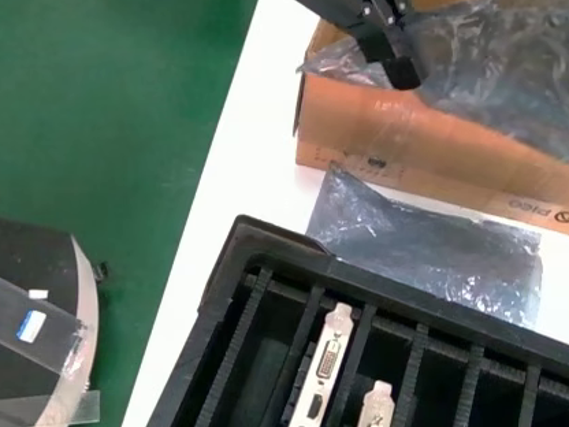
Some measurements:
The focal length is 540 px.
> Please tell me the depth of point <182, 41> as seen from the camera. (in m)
It's about 1.65 meters away.
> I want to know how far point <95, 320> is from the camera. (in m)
Depth: 1.03 meters.
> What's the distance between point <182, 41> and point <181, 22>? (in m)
Straight line: 0.08 meters.
